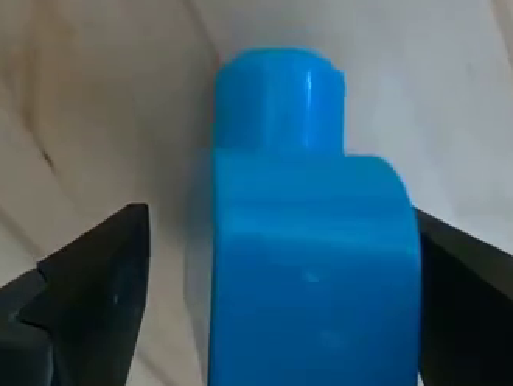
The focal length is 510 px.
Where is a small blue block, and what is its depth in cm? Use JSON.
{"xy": [308, 232], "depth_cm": 7.5}
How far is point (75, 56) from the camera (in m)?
0.11
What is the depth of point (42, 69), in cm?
11.3
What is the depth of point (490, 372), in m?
0.07
